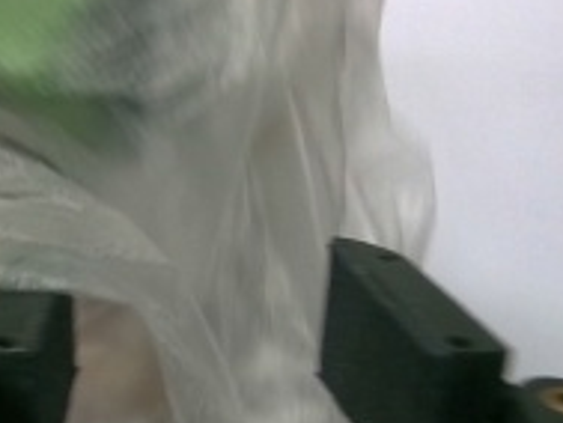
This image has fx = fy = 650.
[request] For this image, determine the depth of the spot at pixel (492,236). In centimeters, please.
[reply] The camera sees the spot at pixel (492,236) at a depth of 23.9 centimeters.
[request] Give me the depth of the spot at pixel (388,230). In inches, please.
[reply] Looking through the camera, the spot at pixel (388,230) is about 9.4 inches away.
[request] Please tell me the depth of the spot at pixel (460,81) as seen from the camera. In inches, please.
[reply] The spot at pixel (460,81) is at a depth of 12.1 inches.
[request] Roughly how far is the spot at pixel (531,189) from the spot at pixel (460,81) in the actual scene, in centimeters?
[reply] As the crow flies, the spot at pixel (531,189) to the spot at pixel (460,81) is 7.1 centimeters.
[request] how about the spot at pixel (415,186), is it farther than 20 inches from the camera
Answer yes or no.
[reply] no
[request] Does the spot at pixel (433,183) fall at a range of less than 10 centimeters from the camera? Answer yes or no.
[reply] no
